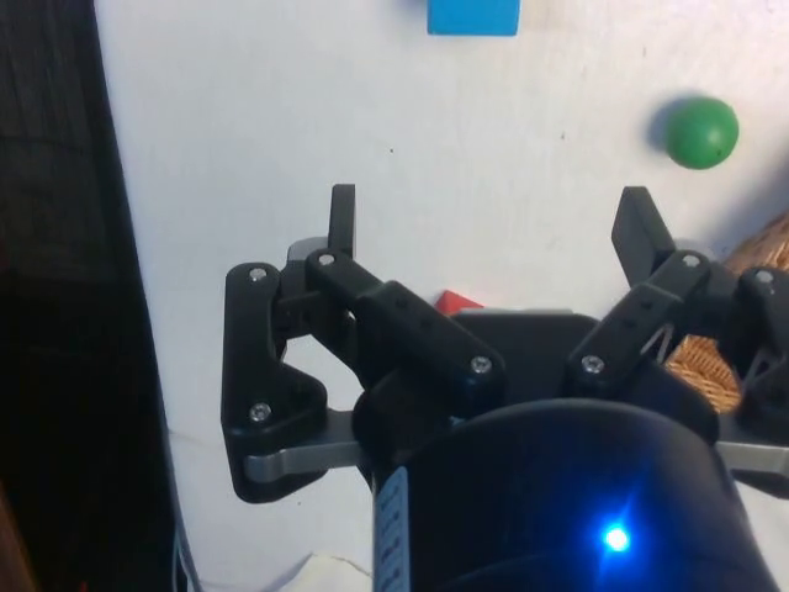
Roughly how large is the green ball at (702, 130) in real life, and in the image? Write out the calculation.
Physical size ≈ 4.3 cm
Edge pixels: (702, 96), (702, 169)
Size in the image = 169 − 96 = 73 px
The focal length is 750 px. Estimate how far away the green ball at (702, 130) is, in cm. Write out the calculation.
Depth = focal length × physical size ÷ size in the image = 750 × 4.3 ÷ 73 = 44.2 cm
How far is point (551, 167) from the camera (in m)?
0.510
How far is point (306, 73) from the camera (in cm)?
47.4
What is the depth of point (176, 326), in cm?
61.3
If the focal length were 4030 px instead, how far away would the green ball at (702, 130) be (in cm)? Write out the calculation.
Depth = focal length × physical size ÷ size in the image = 4030 × 4.3 ÷ 73 = 237.4 cm
